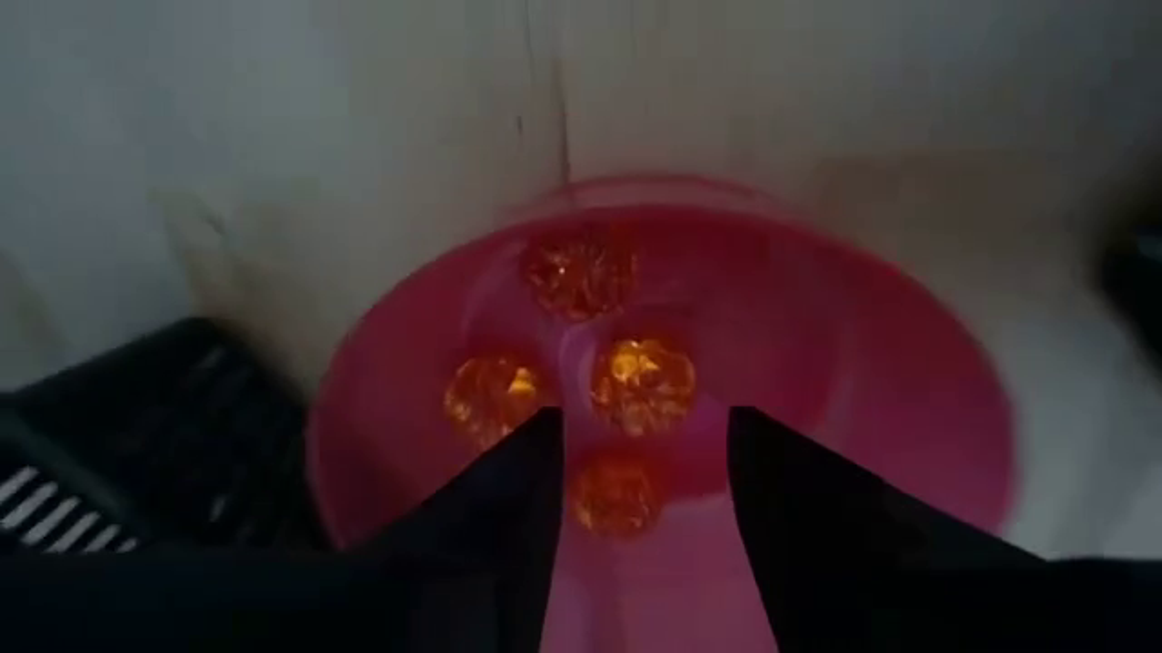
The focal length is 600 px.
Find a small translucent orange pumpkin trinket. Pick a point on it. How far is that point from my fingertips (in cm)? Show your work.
Where the fingertips would meet: pixel (638, 430), depth ≈ 10.9 cm
Small translucent orange pumpkin trinket: pixel (643, 383), depth ≈ 13.5 cm
Forward = object depth - fingertip depth = 13.5 - 10.9 = 2.6 cm
Right of the fingertips ≈ 0.4 cm
Down from the fingertips ≈ -0.6 cm
Distance = √(forward² + right² + down²) = √(2.6² + 0.4² + (-0.6)²) = 2.7 cm
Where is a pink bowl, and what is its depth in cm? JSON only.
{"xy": [821, 338], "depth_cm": 13.4}
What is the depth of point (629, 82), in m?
0.109
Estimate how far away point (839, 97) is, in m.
0.108
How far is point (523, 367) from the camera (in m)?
0.138
